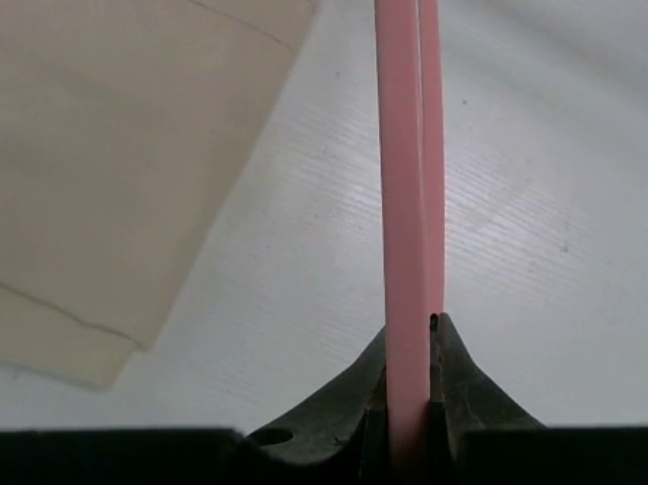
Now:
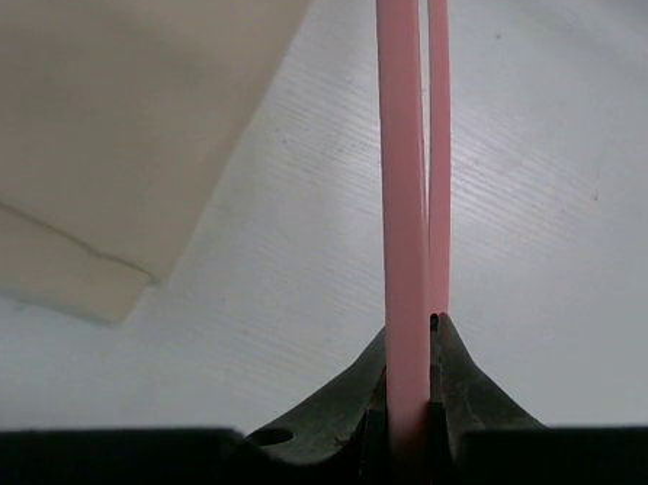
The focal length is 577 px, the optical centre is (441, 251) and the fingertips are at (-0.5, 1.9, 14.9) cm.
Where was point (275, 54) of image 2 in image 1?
[251, 131]
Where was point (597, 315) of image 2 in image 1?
[574, 362]
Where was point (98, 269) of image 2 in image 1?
[84, 338]
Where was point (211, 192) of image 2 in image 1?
[193, 261]
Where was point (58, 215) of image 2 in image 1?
[49, 289]
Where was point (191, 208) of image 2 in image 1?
[174, 277]
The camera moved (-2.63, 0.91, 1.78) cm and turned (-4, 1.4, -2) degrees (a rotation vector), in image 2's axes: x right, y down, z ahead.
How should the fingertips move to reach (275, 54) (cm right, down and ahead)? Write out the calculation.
Same point in image 1: (251, 131)
Lens distortion: small
With the camera's turn undone = (251, 131) rotated by (4, -1.4, 2) degrees = (237, 80)
Parallax in x = 237 - 275 = -38 px
Pixels from centre = 237 - 441 = -204 px
Depth = (focal length * move right - pixels from centre * move ahead) / parallax = (577 * (-2.63) - (-204) * 1.78) / (-38) = (-1517.51 - (-363.12)) / (-38) = -1154.39 / (-38) = 30.4 cm
Right of the camera ~ -8.9 cm
Down from the camera ~ -10.5 cm
From the fingertips = (right, down, depth) - fingertips = (-8.9, -10.5, 30.4) - (-0.5, 1.9, 14.9) = (-8.4, -12.4, 15.5) cm
Would closing now pinch that exact spot? no
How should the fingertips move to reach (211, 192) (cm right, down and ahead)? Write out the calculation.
Same point in image 1: (193, 261)
Lens distortion: small
With the camera's turn undone = (193, 261) rotated by (4, -1.4, 2) degrees = (176, 212)
Parallax in x = 176 - 211 = -35 px
Pixels from centre = 176 - 441 = -265 px
Depth = (focal length * move right - pixels from centre * move ahead) / parallax = (577 * (-2.63) - (-265) * 1.78) / (-35) = (-1517.51 - (-471.7)) / (-35) = -1045.81 / (-35) = 29.9 cm
Right of the camera = (x - centre x) * depth / focal length = (211 - 441) * 29.9 / 577 = -11.9 cm
Down from the camera = (y - centre y) * depth / focal length = (192 - 251) * 29.9 / 577 = -3.1 cm
From the fingertips = (right, down, depth) - fingertips = (-11.9, -3.1, 29.9) - (-0.5, 1.9, 14.9) = (-11.4, -5.0, 15.0) cm
Would closing now pinch that exact spot? no
